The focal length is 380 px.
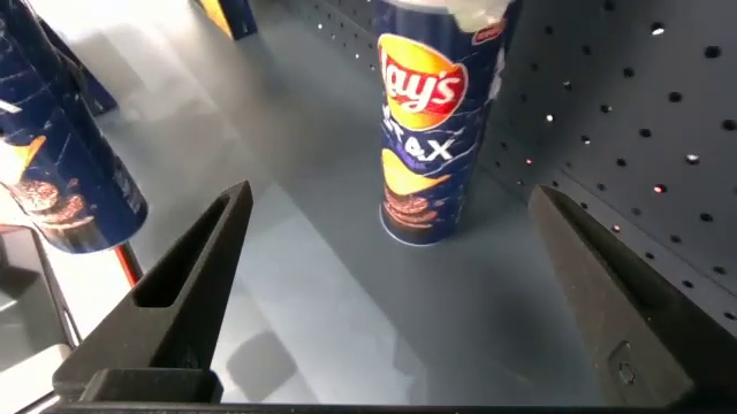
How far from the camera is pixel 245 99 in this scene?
0.404 metres

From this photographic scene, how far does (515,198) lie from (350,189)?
0.463 ft

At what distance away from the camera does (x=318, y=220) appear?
0.319m

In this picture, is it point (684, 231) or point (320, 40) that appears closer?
point (684, 231)

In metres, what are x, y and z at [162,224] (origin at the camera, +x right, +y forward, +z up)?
(-0.179, 0.327, -0.016)

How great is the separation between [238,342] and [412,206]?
15.9 cm

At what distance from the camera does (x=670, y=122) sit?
18.8 cm

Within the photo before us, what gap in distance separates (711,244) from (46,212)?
369mm

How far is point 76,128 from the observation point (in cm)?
20.3

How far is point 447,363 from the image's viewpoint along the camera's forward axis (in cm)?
25.5

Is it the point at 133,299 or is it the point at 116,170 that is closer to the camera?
the point at 133,299

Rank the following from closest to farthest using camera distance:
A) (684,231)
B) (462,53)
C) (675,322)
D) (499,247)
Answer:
(675,322)
(462,53)
(684,231)
(499,247)

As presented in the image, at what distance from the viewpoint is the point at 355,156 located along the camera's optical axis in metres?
0.353

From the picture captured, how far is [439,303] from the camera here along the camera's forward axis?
0.908 feet

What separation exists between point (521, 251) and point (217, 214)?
250mm

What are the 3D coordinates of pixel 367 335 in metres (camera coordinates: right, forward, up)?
(0.000, 0.268, -0.092)

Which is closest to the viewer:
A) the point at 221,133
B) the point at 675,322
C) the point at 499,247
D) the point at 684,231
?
the point at 675,322

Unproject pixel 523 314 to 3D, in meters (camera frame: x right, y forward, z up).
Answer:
(0.111, 0.269, -0.077)

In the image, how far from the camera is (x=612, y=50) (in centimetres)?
19.1

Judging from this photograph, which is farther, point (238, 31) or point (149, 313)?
point (238, 31)

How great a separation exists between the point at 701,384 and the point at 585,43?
0.192 m

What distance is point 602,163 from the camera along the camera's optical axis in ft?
0.765

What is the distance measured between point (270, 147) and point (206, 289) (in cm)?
29.3
